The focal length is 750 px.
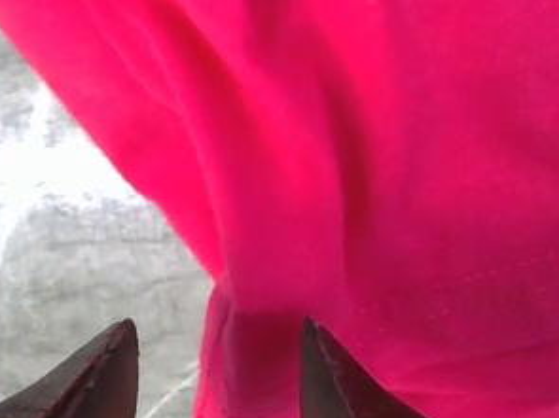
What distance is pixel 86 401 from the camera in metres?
0.103

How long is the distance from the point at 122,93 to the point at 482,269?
91 millimetres

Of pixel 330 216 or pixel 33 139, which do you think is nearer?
pixel 330 216

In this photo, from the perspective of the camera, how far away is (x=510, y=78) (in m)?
0.156

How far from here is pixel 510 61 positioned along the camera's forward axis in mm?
155

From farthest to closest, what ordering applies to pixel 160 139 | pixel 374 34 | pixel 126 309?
pixel 126 309 → pixel 160 139 → pixel 374 34

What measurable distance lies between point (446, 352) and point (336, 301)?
0.028 metres

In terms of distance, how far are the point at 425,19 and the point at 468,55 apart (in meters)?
0.012

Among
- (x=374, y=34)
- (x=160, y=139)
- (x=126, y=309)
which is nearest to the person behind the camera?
(x=374, y=34)

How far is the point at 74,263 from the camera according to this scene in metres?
0.198

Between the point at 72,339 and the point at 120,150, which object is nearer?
the point at 120,150

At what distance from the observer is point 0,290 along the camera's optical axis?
0.672 feet

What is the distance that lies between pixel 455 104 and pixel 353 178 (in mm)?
26

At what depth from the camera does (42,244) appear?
0.649 feet

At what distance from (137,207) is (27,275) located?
0.040 metres

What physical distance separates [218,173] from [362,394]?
66mm

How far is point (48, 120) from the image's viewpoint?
0.186m

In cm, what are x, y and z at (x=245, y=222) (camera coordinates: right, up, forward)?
(-0.7, -0.3, 15.8)

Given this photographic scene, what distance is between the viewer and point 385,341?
0.171m

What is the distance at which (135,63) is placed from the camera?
167 mm

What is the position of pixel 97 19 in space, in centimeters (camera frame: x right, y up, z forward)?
(-4.0, 4.2, 16.5)

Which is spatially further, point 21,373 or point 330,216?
point 21,373

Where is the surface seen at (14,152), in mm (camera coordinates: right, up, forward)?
(-69, 15, 191)
